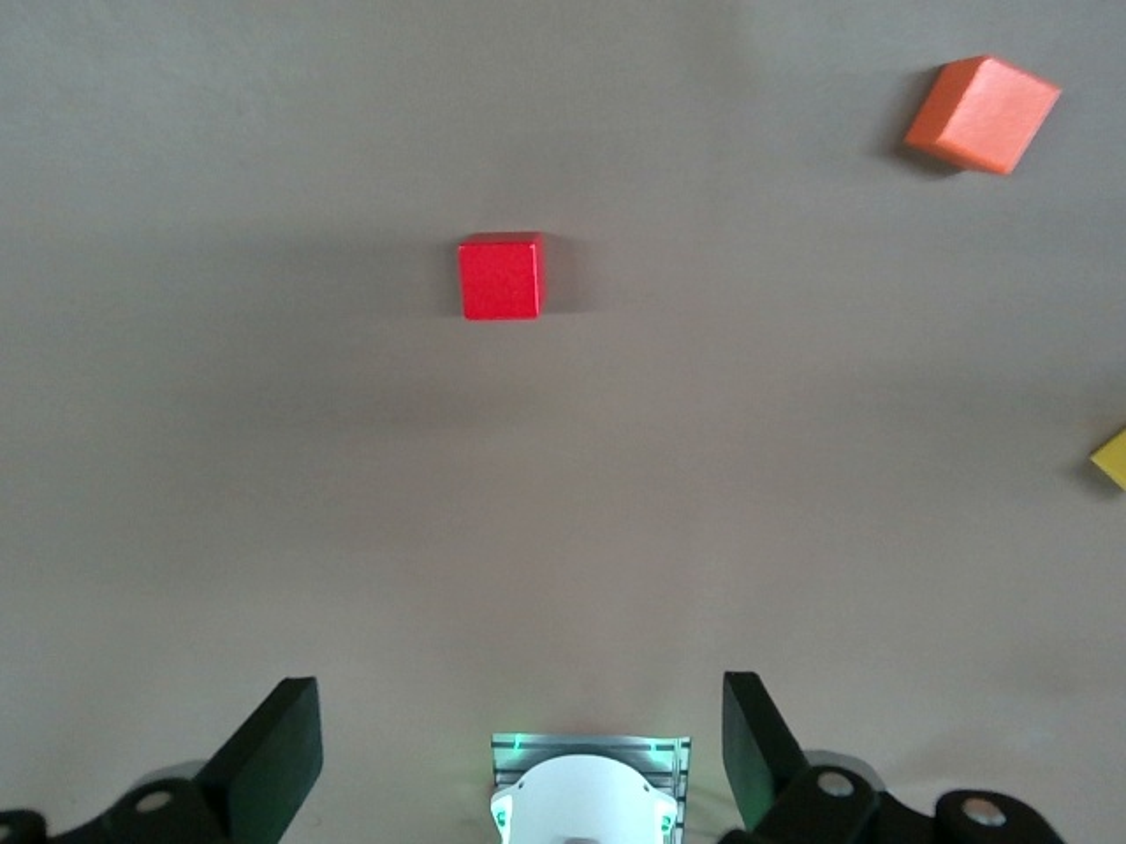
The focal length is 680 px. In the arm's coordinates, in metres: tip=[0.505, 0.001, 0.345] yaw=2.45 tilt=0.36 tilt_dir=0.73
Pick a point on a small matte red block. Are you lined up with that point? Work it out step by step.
Small matte red block: pixel (502, 262)
Where the gripper would land: (578, 303)
Gap right in the picture ≈ -0.045 m
Gap up in the picture ≈ 0.039 m
Picture right, in the arm's axes = (cos(yaw), sin(yaw)) = (cos(2.45), sin(2.45)) = (-0.770, 0.638)
Picture up, in the arm's axes = (-sin(yaw), cos(yaw)) = (-0.638, -0.770)
Move = gap right × picture right + gap up × picture up = -0.045 × (-0.770, 0.638) + 0.039 × (-0.638, -0.770) = (0.010, -0.059) m
Goal = tip + move = (0.505, 0.001) + (0.010, -0.059) = (0.515, -0.058) m
Length of the move = √(0.010² + (-0.059)²) = 0.060 m
Lined up (within 0.02 m)? 0.060 ≥ 0.02, so no
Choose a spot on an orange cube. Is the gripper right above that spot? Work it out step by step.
Orange cube: pixel (979, 118)
Where the gripper would land: (578, 303)
Gap right in the picture ≈ 0.233 m
Gap up in the picture ≈ 0.117 m
Picture right, in the arm's axes = (cos(yaw), sin(yaw)) = (cos(2.45), sin(2.45)) = (-0.770, 0.638)
Picture up, in the arm's axes = (-sin(yaw), cos(yaw)) = (-0.638, -0.770)
Move = gap right × picture right + gap up × picture up = 0.233 × (-0.770, 0.638) + 0.117 × (-0.638, -0.770) = (-0.254, 0.059) m
Goal = tip + move = (0.505, 0.001) + (-0.254, 0.059) = (0.251, 0.060) m
Length of the move = √((-0.254)² + 0.059²) = 0.261 m
Lined up (within 0.02 m)? 0.261 ≥ 0.02, so no
